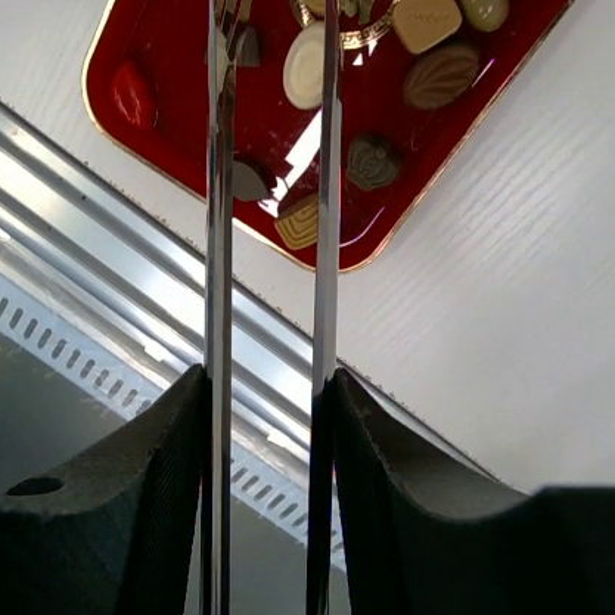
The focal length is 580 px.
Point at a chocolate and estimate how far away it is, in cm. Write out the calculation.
Location: (443, 74)
Opposite edges: (429, 53), (453, 100)
Apparent span = √((453 − 429)² + (100 − 53)²) = 53 px
Actual span ≈ 2.2 cm
Depth = focal length × actual span ÷ apparent span = 580 × 2.2 ÷ 53 = 24.1 cm
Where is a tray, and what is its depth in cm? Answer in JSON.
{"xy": [151, 34], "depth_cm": 27.4}
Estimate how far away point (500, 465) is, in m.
0.35
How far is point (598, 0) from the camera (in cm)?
23.9
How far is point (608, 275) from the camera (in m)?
0.29
